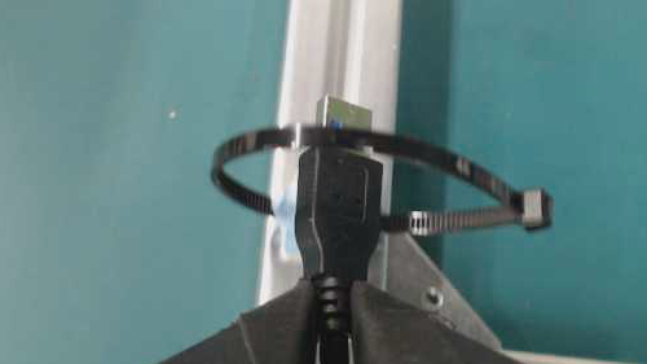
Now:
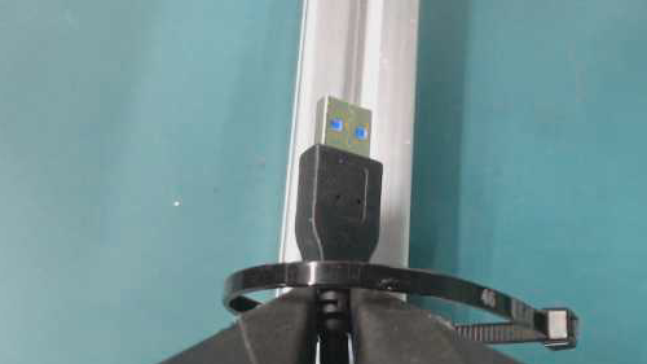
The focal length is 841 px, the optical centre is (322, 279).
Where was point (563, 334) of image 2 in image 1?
[538, 214]
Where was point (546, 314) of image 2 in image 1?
[522, 193]
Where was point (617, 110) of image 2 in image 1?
[604, 30]
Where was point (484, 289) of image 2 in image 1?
[460, 160]
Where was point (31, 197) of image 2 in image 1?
[33, 108]
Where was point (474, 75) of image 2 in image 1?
out of view
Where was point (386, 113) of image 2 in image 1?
[374, 21]
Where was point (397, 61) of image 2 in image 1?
out of view
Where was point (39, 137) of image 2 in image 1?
[41, 52]
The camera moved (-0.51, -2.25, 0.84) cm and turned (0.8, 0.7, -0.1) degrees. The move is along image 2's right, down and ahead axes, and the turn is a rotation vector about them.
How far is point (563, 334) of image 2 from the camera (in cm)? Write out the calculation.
In image 1: (538, 214)
Lens distortion: small
Corrected for the turn = (538, 214) rotated by (-0.8, -0.7, 0.1) degrees = (527, 226)
Disparity in y = 226 - 334 = -108 px
Pixels from centre = 226 - 279 = -53 px
Depth = (focal length × move down - pixels from centre × move ahead) / disparity = (841 × (-2.25) - (-53) × 0.84) / (-108) = (-1892.25 - (-44.52)) / (-108) = -1847.73 / (-108) = 17.1 cm
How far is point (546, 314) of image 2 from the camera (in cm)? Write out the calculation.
In image 1: (522, 193)
Lens distortion: small
Corrected for the turn = (522, 193) rotated by (-0.8, -0.7, 0.1) degrees = (511, 205)
Disparity in y = 205 - 314 = -109 px
Pixels from centre = 205 - 279 = -74 px
Depth = (focal length × move down - pixels from centre × move ahead) / disparity = (841 × (-2.25) - (-74) × 0.84) / (-109) = (-1892.25 - (-62.16)) / (-109) = -1830.09 / (-109) = 16.8 cm
